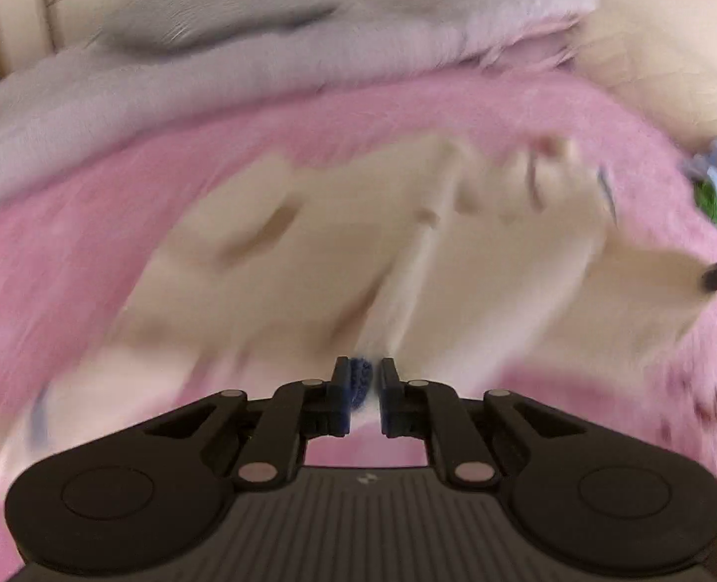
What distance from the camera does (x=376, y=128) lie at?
0.458 meters

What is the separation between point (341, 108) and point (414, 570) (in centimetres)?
53.7

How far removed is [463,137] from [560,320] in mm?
309

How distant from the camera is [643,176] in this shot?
0.473 m

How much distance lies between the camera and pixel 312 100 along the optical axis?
493mm

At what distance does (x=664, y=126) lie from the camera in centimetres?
69.0

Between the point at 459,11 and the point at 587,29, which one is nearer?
the point at 459,11

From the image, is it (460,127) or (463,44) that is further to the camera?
(463,44)

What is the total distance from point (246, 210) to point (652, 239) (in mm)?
503

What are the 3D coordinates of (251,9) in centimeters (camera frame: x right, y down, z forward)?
(-17.8, -45.4, 44.6)

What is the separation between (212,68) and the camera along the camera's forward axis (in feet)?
1.405

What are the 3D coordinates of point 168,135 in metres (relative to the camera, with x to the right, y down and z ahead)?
(-0.264, -0.213, 0.425)

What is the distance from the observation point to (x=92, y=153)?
1.299 feet

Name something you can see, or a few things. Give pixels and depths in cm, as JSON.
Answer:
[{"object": "grey quilt", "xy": [225, 75], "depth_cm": 44.5}]

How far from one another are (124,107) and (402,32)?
48.0cm

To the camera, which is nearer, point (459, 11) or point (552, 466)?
point (552, 466)

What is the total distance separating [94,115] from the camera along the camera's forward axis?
367 millimetres

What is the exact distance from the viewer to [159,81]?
0.398 metres
